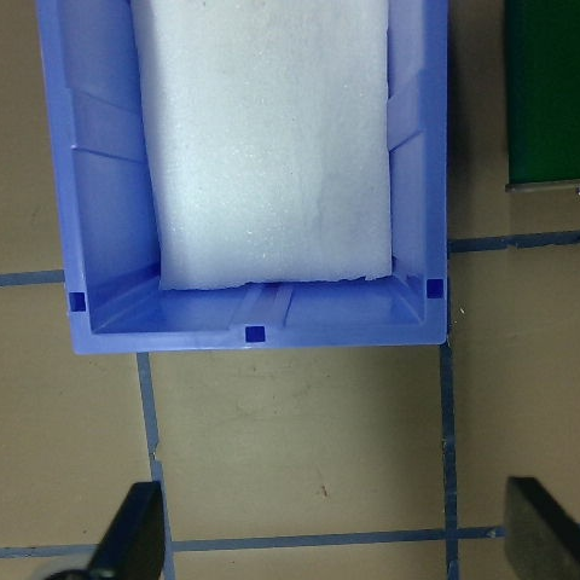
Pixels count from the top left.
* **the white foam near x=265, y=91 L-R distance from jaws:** left: 2.8 cm
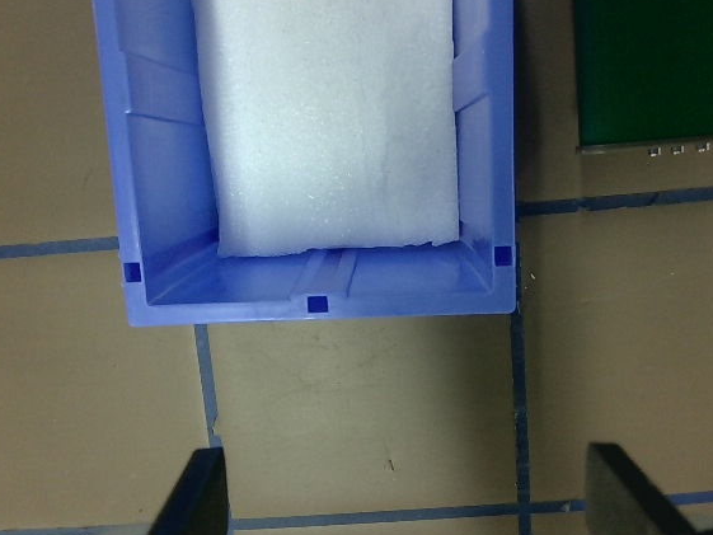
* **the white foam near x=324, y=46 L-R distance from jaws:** left: 3.4 cm
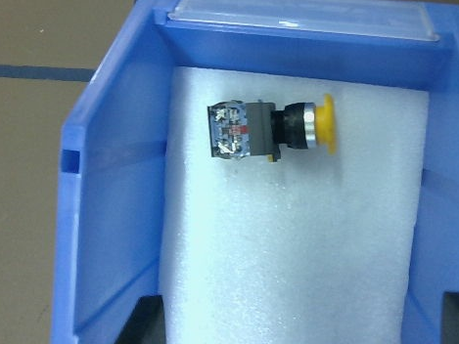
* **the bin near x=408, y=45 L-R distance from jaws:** right: 7.1 cm
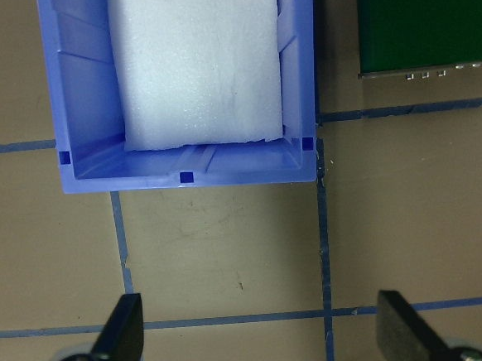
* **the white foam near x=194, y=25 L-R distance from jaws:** left: 4.6 cm
